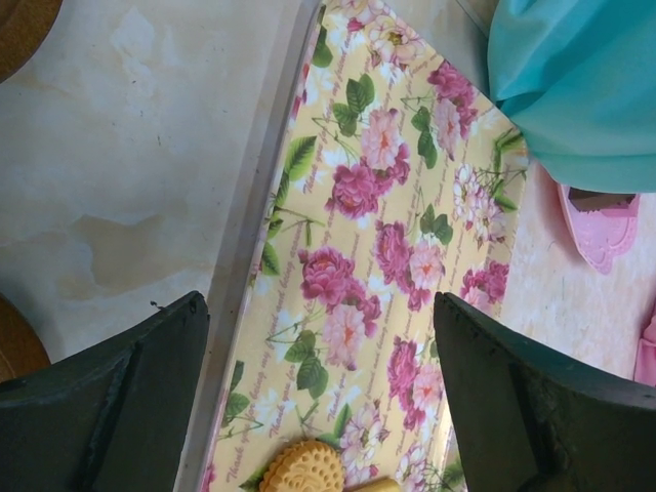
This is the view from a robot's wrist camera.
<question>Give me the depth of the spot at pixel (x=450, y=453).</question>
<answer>Around 31.3 cm.</answer>
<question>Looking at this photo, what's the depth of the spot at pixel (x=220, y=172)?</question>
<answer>Approximately 18.5 cm.</answer>
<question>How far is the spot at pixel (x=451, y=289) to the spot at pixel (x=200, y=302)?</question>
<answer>The distance is about 20.1 cm.</answer>
